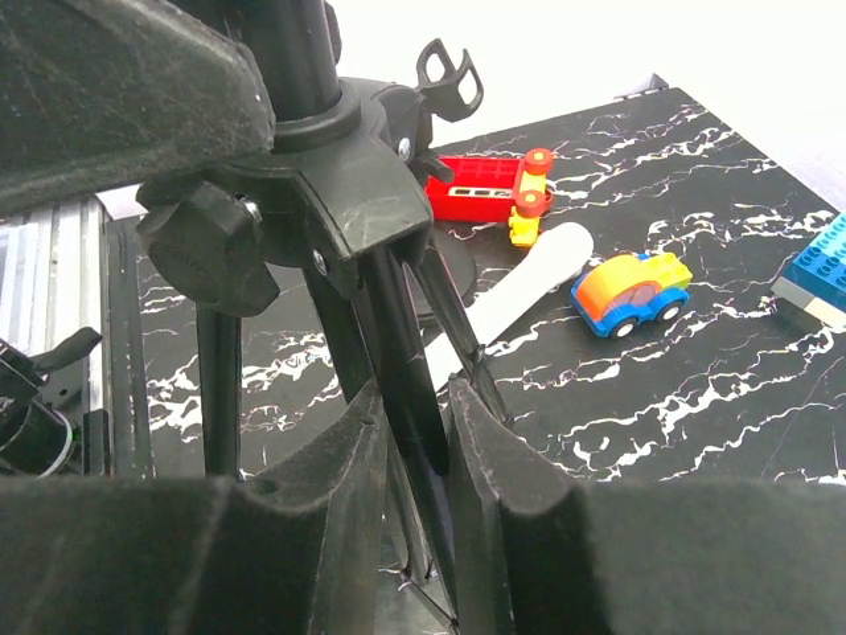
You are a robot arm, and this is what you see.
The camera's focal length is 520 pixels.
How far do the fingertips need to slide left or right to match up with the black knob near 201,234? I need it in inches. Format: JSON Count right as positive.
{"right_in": -1.9}

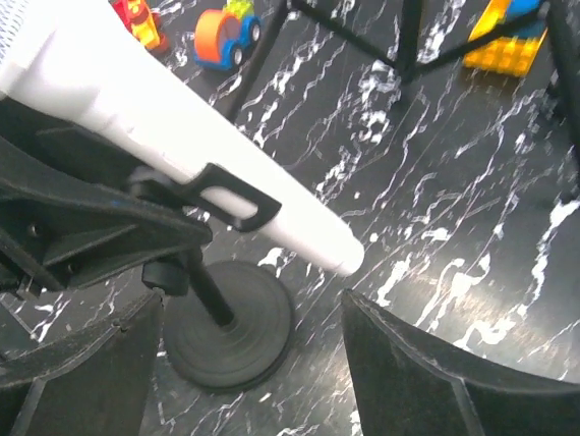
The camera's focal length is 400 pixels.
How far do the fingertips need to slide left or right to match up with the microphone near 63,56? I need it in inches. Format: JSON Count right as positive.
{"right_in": -2.2}

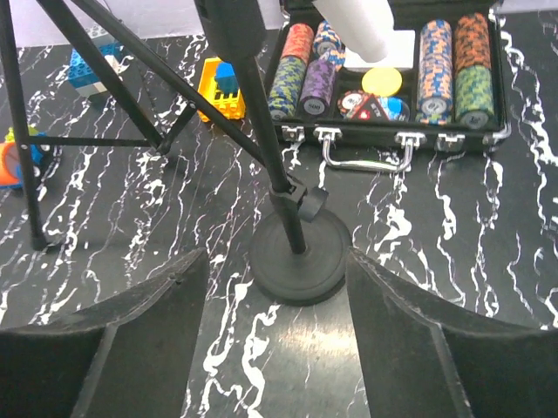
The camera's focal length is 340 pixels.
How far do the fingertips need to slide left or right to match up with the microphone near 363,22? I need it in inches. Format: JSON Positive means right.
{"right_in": 1.9}

